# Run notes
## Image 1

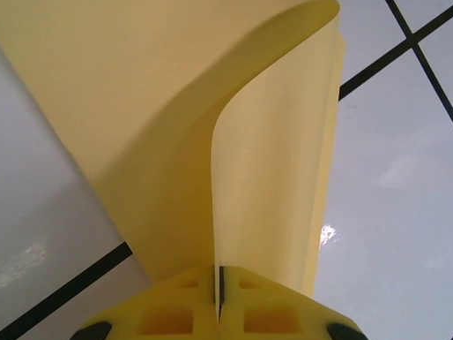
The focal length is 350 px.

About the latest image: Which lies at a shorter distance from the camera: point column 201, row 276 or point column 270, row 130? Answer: Point column 201, row 276 sits closer.
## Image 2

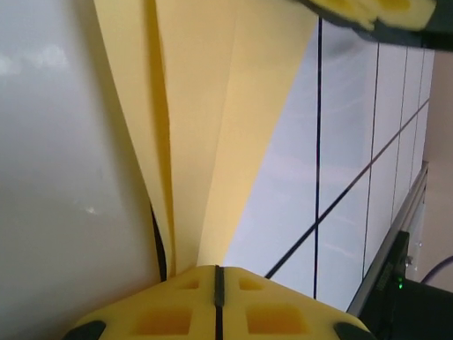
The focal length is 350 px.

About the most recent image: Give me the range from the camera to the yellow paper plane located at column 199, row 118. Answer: Somewhere near 86mm.
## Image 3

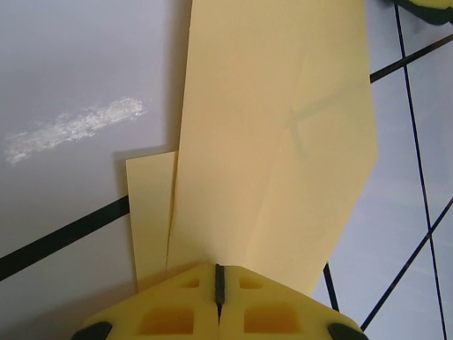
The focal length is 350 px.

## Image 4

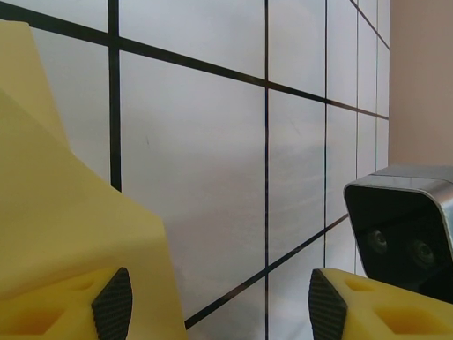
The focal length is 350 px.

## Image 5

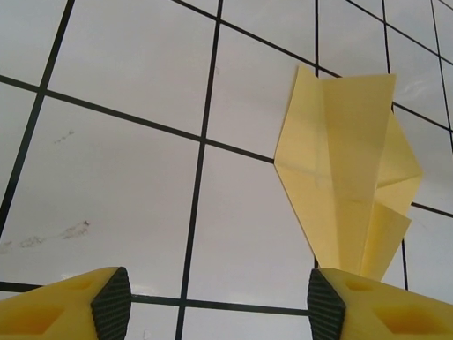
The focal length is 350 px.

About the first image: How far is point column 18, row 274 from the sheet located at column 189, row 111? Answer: Around 61mm, point to point.
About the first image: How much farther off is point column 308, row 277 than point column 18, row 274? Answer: 28mm, approximately.
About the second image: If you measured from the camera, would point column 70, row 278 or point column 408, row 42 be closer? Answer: Point column 70, row 278 is closer to the camera.
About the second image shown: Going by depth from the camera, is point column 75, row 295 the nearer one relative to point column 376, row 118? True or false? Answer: True.
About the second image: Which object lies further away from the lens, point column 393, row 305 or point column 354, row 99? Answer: Point column 393, row 305 is more distant.
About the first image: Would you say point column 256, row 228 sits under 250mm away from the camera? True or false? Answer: True.
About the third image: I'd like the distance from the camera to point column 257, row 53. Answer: Close to 100mm.
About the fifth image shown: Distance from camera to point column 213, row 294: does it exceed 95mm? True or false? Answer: True.
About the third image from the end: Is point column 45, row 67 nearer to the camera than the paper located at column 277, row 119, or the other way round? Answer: Point column 45, row 67 is in front.
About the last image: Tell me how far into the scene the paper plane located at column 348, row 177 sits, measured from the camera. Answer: 287mm or so.
